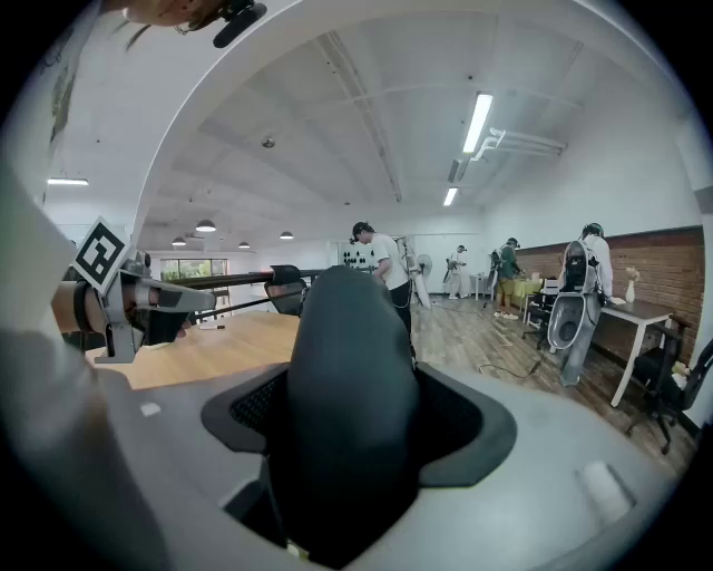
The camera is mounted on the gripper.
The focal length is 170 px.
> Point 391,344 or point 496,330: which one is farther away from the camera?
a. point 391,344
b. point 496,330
b
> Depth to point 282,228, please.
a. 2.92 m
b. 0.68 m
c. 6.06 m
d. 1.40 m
c
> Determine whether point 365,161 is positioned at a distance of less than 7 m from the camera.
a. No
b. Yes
b
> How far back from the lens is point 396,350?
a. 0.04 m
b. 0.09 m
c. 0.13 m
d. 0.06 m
b
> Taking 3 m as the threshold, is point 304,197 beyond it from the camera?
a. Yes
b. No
a
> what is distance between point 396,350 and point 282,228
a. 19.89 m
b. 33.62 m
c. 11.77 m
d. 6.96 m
d
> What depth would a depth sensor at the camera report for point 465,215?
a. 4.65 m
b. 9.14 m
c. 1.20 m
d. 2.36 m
a
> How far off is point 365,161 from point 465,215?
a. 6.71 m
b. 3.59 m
b
